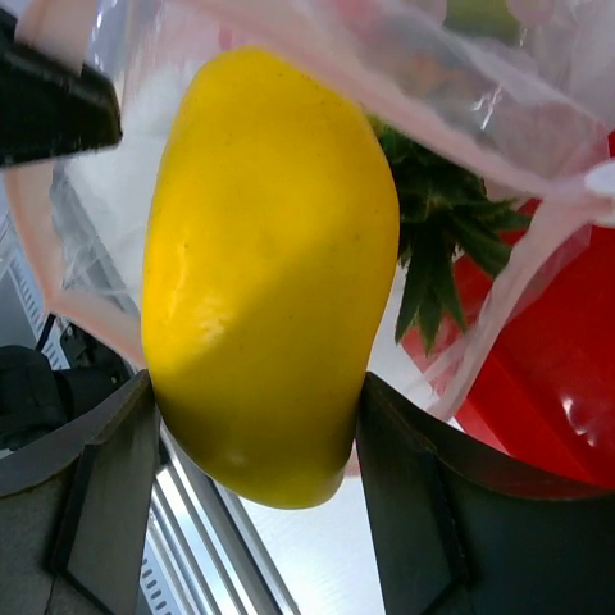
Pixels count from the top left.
1. Any idea how wide the yellow fruit at (265, 269) is? In millimeters, please. A rough figure will do. Don't use digits.
Fifty-eight millimetres.
2. What's your best estimate of how long the yellow fruit at (265, 269) is? In millimeters, please. A rough figure will do. Don't use digits.
Ninety-nine millimetres.
3. Distance of the yellow fruit at (265, 269) from the lens? In millimeters, please. A rough figure will do. Don't use digits.
One hundred seven millimetres.
